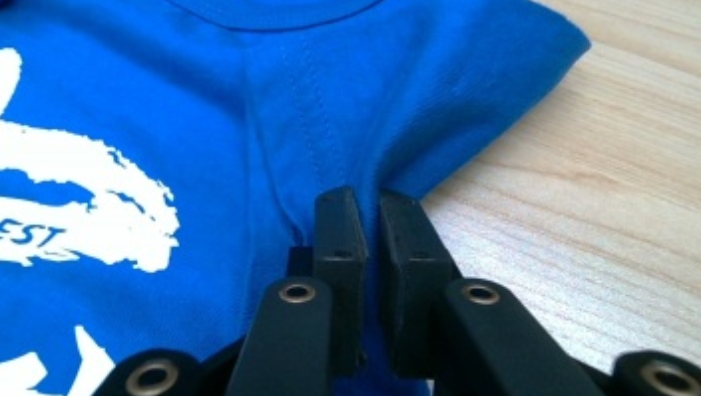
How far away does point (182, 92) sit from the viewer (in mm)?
134

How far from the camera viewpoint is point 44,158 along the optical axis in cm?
12.5

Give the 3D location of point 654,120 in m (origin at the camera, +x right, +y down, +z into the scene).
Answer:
(0.094, -0.024, 0.139)

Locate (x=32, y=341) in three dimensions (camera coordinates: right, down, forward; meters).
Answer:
(-0.076, 0.034, 0.098)

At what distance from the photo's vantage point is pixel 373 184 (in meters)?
0.100

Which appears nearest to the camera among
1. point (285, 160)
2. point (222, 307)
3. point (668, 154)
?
point (222, 307)

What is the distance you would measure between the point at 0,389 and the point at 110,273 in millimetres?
34

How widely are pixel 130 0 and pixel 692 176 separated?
0.194 metres

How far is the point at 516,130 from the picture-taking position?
0.429ft

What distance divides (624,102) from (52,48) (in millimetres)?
194

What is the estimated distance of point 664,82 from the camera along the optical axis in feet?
0.480

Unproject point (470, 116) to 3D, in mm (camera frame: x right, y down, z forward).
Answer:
(30, -21, 111)

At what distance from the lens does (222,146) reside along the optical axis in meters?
0.116

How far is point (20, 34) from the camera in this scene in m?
0.149

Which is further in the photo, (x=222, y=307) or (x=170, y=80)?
(x=170, y=80)

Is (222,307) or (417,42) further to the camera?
(417,42)

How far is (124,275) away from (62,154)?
48 mm

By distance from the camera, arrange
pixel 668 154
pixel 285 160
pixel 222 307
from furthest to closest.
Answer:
pixel 668 154 > pixel 285 160 > pixel 222 307

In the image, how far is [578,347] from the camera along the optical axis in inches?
4.23

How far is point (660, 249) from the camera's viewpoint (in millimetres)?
120

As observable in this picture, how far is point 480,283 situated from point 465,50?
0.068 meters

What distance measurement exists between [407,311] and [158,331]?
0.051 meters

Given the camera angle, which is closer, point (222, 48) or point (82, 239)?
point (82, 239)
